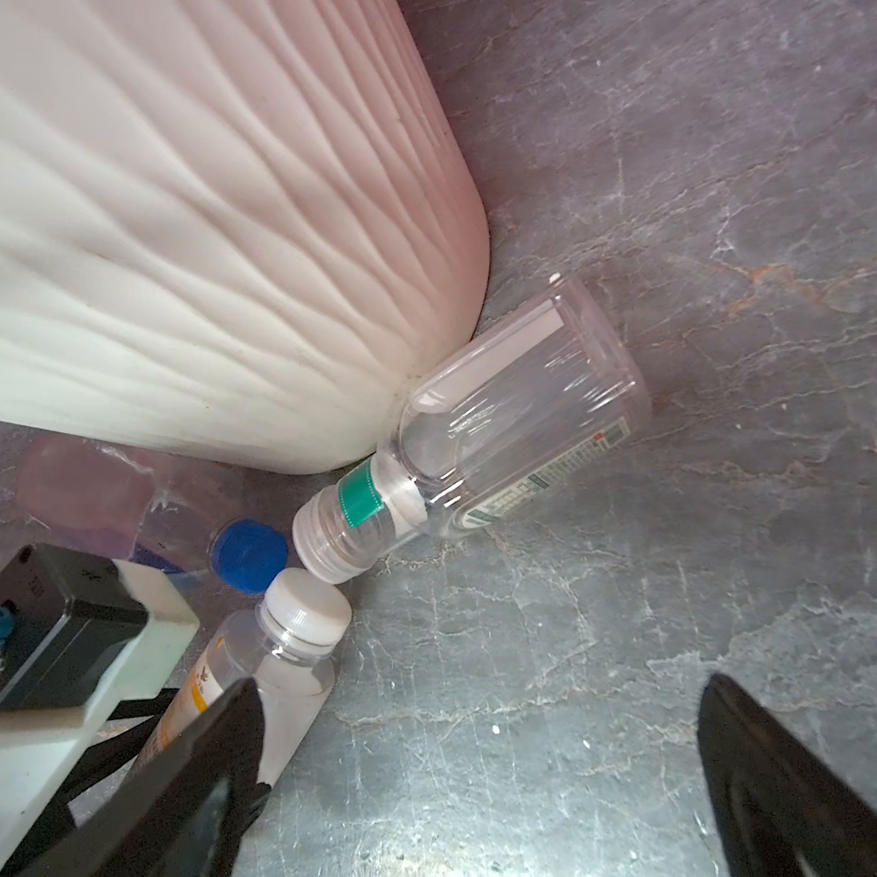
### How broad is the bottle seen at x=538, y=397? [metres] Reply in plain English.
Measured across, the bottle seen at x=538, y=397 comes to 0.063 meters.

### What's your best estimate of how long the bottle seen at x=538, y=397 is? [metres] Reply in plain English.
The maximum extent of the bottle seen at x=538, y=397 is roughly 0.161 meters.

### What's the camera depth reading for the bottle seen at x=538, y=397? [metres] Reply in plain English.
The bottle seen at x=538, y=397 has a depth from the camera of 0.184 meters.

